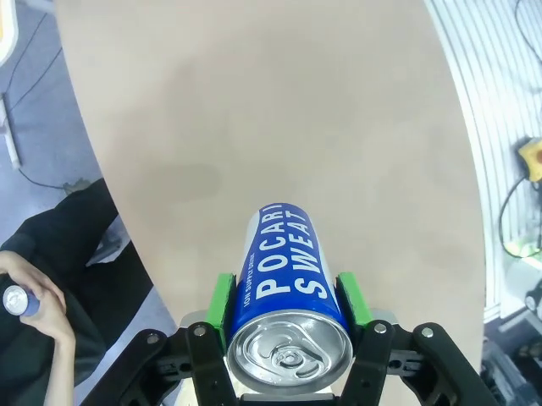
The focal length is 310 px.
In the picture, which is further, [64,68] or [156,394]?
[64,68]

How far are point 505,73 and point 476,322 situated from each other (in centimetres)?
55.6

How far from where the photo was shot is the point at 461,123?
413 millimetres

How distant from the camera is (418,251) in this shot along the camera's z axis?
477 millimetres

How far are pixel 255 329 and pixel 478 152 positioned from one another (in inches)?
26.03

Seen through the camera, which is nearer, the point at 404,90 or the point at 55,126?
the point at 404,90

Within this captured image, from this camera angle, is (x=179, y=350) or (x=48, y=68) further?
(x=48, y=68)

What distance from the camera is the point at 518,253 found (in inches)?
23.13

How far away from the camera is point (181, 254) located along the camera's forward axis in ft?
1.651

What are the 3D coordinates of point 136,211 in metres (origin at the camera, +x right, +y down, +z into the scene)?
(-0.226, 0.004, 0.487)

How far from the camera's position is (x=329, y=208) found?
46.5cm

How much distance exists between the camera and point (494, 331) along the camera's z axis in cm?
148.3

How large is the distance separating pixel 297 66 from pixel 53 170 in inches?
63.14

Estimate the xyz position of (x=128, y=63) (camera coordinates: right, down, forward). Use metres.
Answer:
(-0.227, -0.232, 0.418)

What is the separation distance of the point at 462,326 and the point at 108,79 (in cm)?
81.2

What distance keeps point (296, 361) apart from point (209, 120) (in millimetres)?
395

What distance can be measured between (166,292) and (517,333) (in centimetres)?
221.9

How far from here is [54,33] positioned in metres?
1.192

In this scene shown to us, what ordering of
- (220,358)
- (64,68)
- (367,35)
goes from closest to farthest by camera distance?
(220,358), (367,35), (64,68)

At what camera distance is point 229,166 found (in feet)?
1.496

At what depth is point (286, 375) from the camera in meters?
0.108

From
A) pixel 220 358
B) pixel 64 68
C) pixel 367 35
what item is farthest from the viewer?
pixel 64 68

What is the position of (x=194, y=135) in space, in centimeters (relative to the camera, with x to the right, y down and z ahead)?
(-11.5, -11.0, 44.6)
